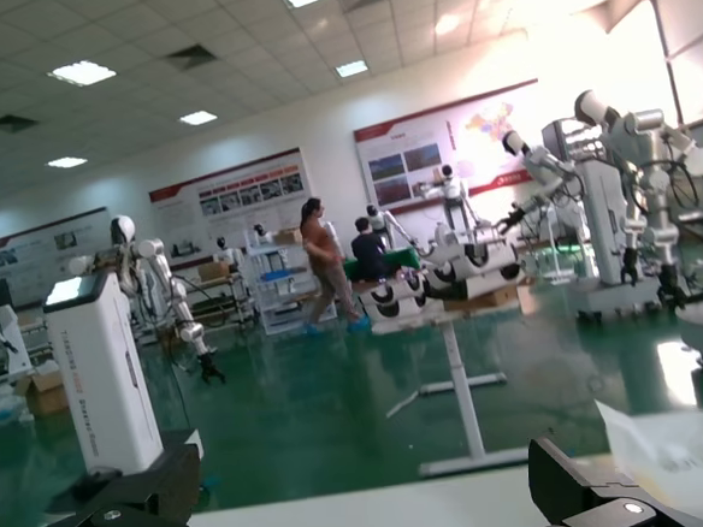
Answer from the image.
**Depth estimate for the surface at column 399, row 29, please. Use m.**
5.417 m.

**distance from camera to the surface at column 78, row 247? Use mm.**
6998 mm.

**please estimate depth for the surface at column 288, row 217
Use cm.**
701.1 cm.

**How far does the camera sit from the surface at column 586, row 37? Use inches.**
239.9 in.

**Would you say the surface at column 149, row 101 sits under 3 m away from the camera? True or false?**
False.

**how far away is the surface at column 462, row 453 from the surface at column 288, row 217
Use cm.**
533.0 cm.

